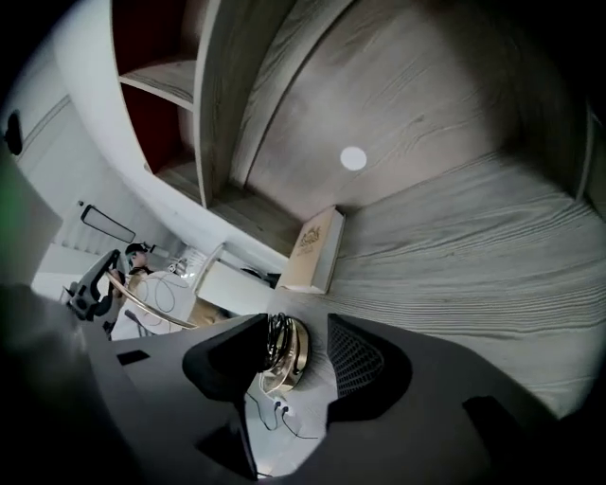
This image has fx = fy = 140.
Is point column 377, row 119 located more distant from the camera compared to the tan book at column 316, row 248? Yes or no?
No.
Is point column 261, row 201 located more distant from the camera compared to point column 267, row 161? Yes or no?
Yes.
Is point column 207, row 125 located more distant from the camera compared to point column 290, row 314? Yes or no?
No.
Is point column 274, row 242 located more distant from the camera compared to point column 209, row 273? Yes or no?
No.
Now find how far point column 207, row 125 is from the tan book at column 316, row 248. A rough figure will do.
~31 centimeters.
How far is point column 209, row 273 from point column 267, row 161? A rough figure will do.
~94 centimeters.
